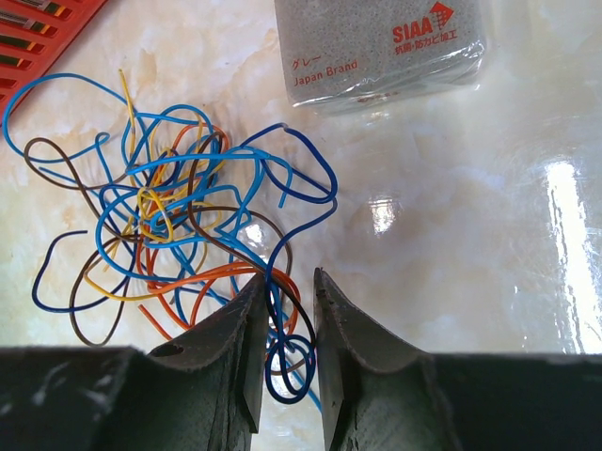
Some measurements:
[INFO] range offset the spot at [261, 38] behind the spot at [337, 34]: 4.3 cm
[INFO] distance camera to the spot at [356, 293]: 16.7 cm
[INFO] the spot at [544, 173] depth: 13.4 cm
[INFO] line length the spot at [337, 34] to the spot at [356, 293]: 10.6 cm
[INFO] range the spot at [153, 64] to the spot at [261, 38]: 6.8 cm
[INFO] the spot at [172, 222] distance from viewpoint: 19.4 cm
